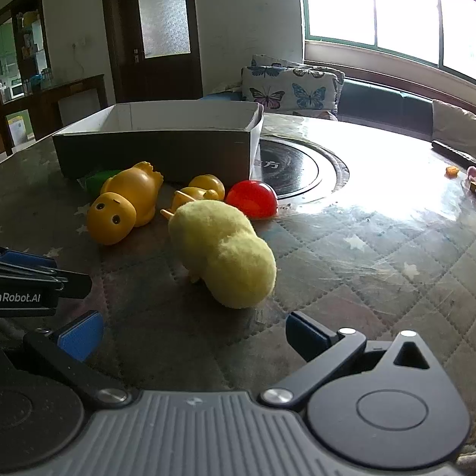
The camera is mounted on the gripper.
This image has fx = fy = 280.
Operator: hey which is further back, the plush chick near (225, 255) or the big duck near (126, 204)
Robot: the big duck
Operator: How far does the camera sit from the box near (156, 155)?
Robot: about 32.7 cm
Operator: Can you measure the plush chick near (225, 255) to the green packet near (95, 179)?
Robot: about 21.9 cm
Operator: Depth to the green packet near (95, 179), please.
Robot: about 31.4 cm
